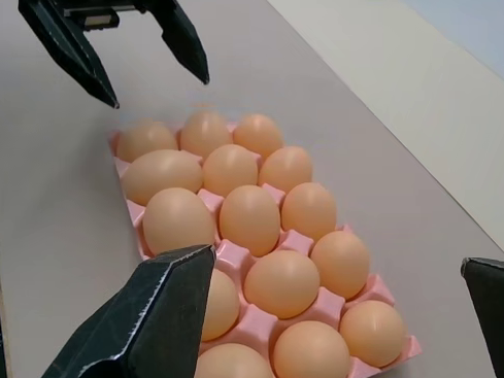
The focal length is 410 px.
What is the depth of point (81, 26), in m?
0.252
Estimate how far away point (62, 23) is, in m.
0.227
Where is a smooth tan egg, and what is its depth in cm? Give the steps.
Location: (281, 284)
Edges: (252, 267), (314, 298)
Span in pixels = sqrt((314 - 252)**2 + (298 - 267)**2) = 69 px
Actual span ~ 4.0 cm
Depth = focal length * actual span / span in pixels = 410 * 4.0 / 69 = 23.8 cm
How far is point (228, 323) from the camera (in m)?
0.212
